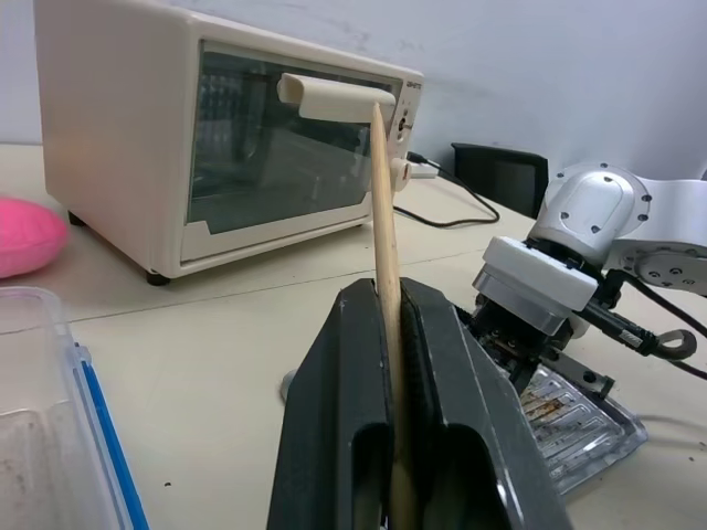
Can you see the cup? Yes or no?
No
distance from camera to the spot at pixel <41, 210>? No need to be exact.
~34 cm
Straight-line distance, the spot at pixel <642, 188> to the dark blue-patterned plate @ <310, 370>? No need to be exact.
I can't see the dark blue-patterned plate here.
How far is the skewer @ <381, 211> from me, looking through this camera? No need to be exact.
~11 cm
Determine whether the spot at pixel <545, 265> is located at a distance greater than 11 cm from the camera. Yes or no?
Yes
